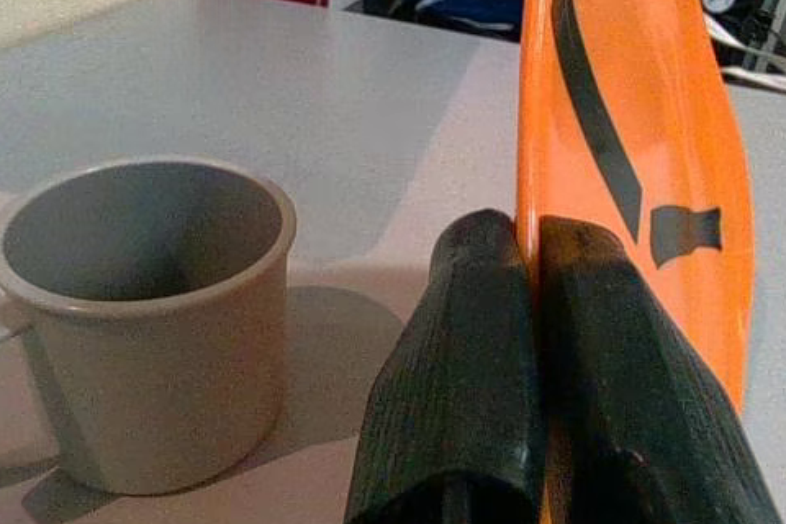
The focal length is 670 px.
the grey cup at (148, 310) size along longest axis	0.11 metres
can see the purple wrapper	NO
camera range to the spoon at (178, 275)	Not in the image
